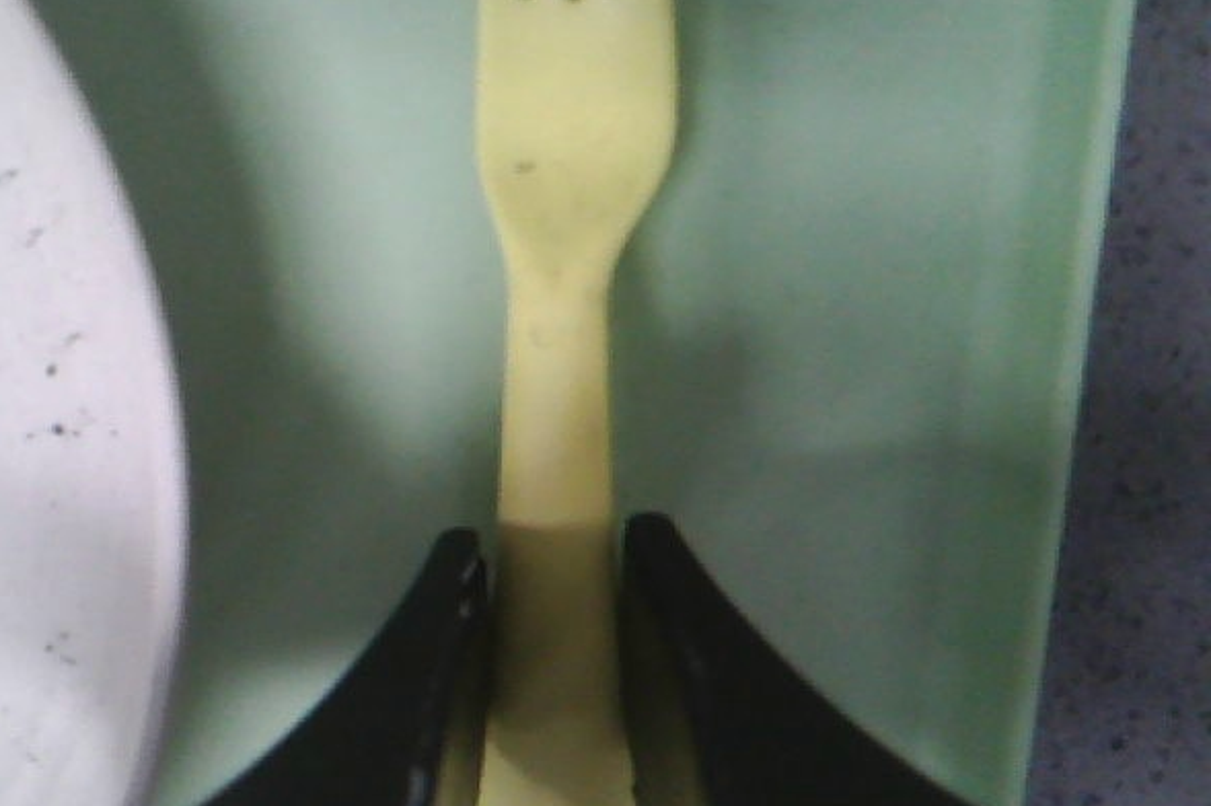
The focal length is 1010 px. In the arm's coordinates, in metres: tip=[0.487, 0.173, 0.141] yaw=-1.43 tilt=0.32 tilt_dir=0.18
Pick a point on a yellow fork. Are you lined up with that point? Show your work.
Yellow fork: pixel (562, 249)
Going straight down, the gripper lands at: (572, 604)
Error right in the image ≈ 0.000 m
Error up in the image ≈ 0.041 m
Image right, in the arm's axes = (cos(yaw), sin(yaw)) = (cos(-1.43), sin(-1.43)) = (0.140, -0.990)
Image up, in the arm's axes = (-sin(yaw), cos(yaw)) = (0.990, 0.140)
Move = error right × image right + error up × image up = 0.000 × (0.140, -0.990) + 0.041 × (0.990, 0.140) = (0.041, 0.006) m
New position = tip + move = (0.487, 0.173) + (0.041, 0.006) = (0.528, 0.179) m
Distance to move = √(0.041² + 0.006²) = 0.041 m
Lined up (within 0.02 m)? 0.041 ≥ 0.02, so no
